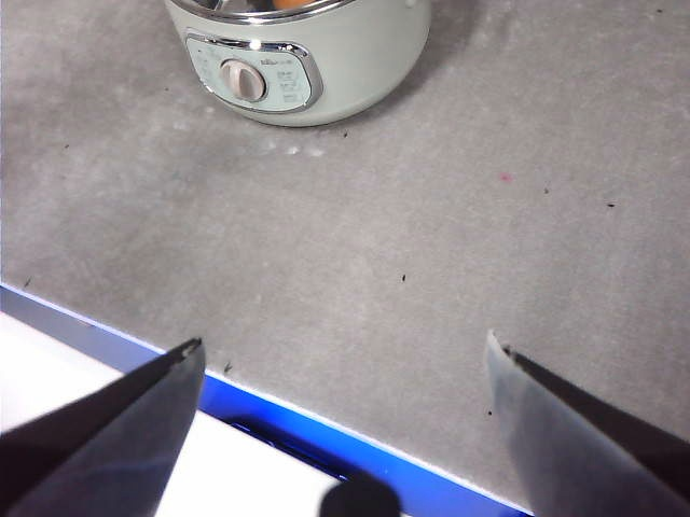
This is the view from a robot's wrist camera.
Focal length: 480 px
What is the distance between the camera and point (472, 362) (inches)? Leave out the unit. 14.6
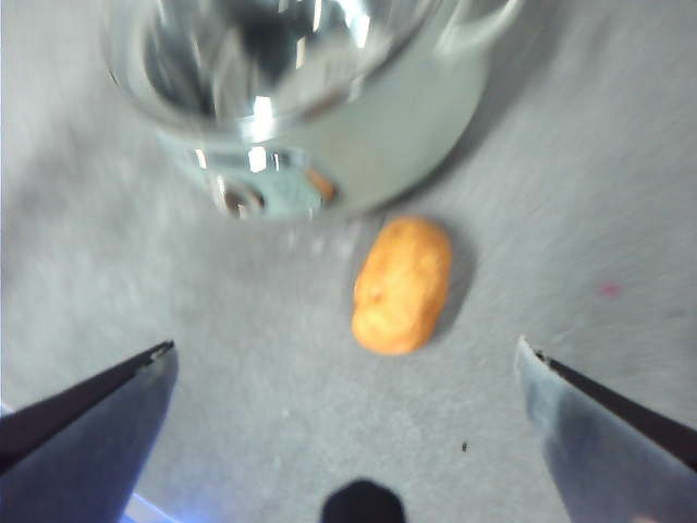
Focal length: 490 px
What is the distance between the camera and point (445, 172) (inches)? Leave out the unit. 14.6
